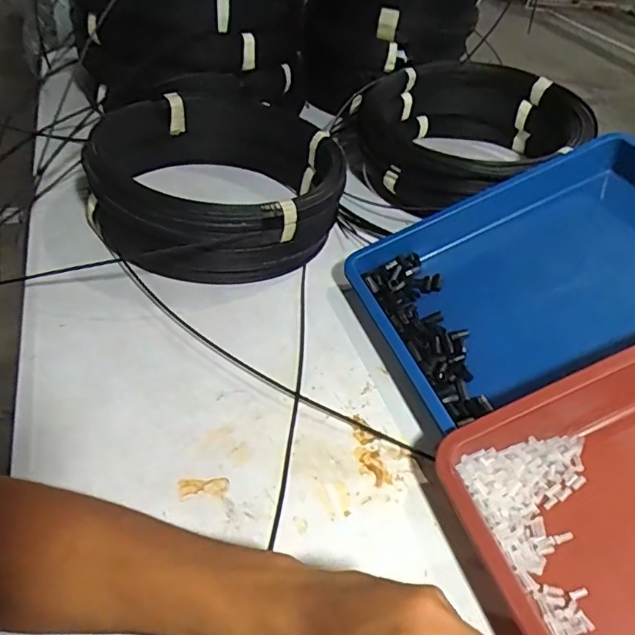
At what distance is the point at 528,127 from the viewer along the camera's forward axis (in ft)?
2.606

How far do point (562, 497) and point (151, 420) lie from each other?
0.303 meters

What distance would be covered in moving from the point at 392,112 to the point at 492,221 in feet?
0.933

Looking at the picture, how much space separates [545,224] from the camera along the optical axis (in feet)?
1.824

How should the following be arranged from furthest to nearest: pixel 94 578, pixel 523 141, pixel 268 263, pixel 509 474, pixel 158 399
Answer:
pixel 523 141, pixel 268 263, pixel 158 399, pixel 509 474, pixel 94 578

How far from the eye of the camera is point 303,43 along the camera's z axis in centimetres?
78.3

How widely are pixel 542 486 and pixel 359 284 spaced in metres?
0.239

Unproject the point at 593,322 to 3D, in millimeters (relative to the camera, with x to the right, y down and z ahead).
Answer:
(237, 5, 467)

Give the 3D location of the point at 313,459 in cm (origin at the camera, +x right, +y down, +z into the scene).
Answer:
(-0.3, 10.5, 40.2)

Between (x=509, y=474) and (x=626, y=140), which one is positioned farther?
(x=626, y=140)

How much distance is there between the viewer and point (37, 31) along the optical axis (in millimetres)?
1273

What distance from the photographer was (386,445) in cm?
42.1

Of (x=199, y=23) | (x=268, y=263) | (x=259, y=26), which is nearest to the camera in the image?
(x=268, y=263)

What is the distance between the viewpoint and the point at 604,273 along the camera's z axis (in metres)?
0.499

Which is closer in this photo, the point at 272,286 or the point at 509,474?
the point at 509,474

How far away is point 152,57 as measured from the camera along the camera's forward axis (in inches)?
25.57

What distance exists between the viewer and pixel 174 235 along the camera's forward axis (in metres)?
0.494

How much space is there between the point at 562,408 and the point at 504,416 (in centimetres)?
4.5

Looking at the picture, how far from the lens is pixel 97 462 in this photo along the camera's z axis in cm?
37.7

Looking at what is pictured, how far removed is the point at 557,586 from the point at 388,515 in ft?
0.377

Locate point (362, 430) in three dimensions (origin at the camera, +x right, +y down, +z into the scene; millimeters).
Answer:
(36, 89, 428)

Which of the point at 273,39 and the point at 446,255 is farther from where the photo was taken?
the point at 273,39

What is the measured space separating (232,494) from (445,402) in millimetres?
189
